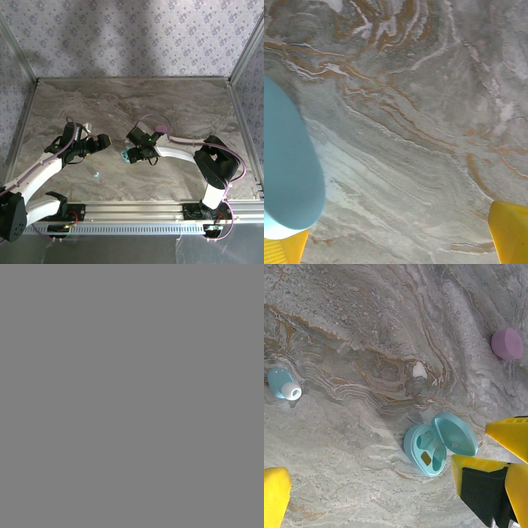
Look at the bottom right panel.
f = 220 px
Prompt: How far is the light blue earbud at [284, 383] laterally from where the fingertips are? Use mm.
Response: 75 mm to the left

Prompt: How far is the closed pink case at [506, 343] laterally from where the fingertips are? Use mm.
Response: 159 mm to the right

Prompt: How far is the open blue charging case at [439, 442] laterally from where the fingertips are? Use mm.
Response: 46 mm to the right

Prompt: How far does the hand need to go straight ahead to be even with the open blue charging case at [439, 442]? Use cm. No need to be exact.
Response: 12 cm

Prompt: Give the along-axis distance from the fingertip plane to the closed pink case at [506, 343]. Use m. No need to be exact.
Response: 0.25 m

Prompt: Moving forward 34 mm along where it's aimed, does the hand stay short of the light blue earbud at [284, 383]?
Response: yes

